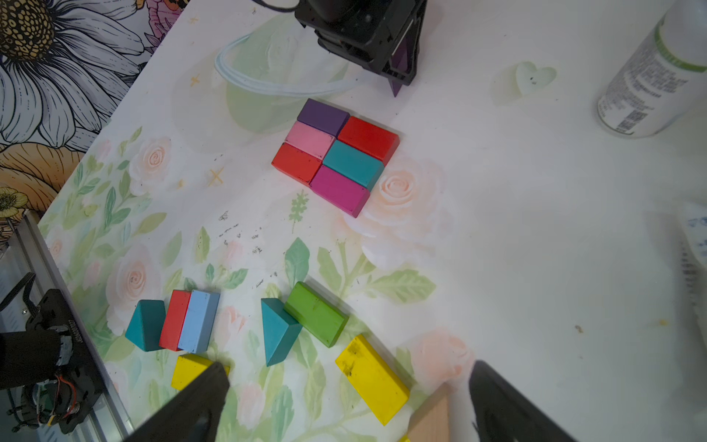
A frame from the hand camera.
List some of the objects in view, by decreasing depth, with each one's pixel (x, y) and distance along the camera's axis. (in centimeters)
- red block: [171, 333], 28.0 cm
- pink block: [315, 142], 27.9 cm
- wooden block: [144, 329], 27.8 cm
- red block: [302, 167], 27.6 cm
- light blue block: [197, 328], 27.0 cm
- yellow block: [188, 367], 26.3 cm
- light blue block: [362, 168], 25.3 cm
- pink block: [345, 193], 25.3 cm
- red block: [380, 144], 25.3 cm
- green block: [324, 321], 22.9 cm
- wooden block: [281, 330], 22.4 cm
- yellow block: [385, 394], 19.9 cm
- wooden block: [430, 423], 17.4 cm

